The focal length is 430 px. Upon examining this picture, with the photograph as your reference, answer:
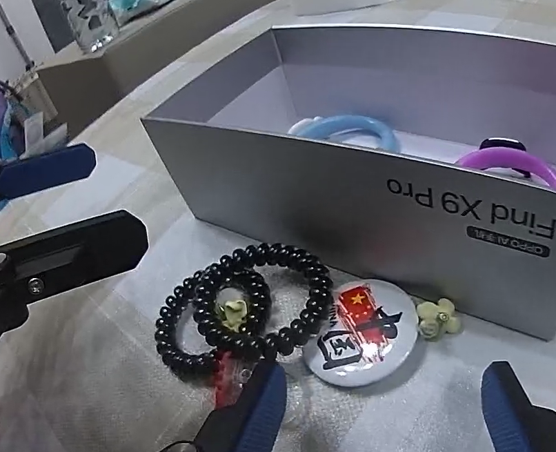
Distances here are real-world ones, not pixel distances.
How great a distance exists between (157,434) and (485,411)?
0.116m

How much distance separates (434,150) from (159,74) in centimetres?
34.9

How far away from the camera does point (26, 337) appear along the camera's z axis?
0.208 meters

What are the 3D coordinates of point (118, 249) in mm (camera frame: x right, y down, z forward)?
(-49, 6, 124)

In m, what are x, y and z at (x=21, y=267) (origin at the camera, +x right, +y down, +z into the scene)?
(-0.073, 0.009, 0.102)

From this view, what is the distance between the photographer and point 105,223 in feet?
0.393

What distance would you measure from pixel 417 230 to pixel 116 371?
13.8cm

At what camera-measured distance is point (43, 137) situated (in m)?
0.437

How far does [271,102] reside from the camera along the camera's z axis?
9.64 inches

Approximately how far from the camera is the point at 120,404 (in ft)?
0.516

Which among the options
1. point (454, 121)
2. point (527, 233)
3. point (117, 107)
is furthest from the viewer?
point (117, 107)

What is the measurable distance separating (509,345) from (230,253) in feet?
0.414

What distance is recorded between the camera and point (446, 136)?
201 mm

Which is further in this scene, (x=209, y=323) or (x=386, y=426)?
(x=209, y=323)

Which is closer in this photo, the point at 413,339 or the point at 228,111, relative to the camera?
the point at 413,339

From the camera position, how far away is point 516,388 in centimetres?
8.5

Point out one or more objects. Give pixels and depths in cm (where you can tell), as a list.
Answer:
- blue bracelet (350, 124)
- small pale green charm (440, 323): 13.1 cm
- grey open box (374, 209): 12.6 cm
- round badge (361, 344): 13.4 cm
- purple bracelet (512, 164)
- black bead bracelet (243, 306)

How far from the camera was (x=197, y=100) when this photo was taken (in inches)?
8.12
